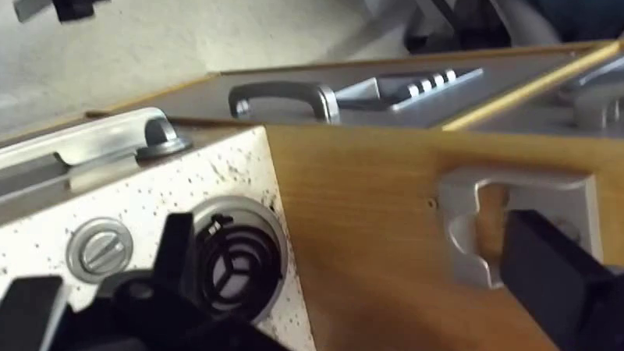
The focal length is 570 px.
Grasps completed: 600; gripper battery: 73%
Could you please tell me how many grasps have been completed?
600 grasps

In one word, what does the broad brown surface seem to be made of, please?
Wood

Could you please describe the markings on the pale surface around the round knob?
It is covered with small, dark speckles.

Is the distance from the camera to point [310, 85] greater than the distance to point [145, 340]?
yep

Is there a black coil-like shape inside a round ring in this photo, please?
Yes, a black coil-like shape sits inside a round, silvery ring.

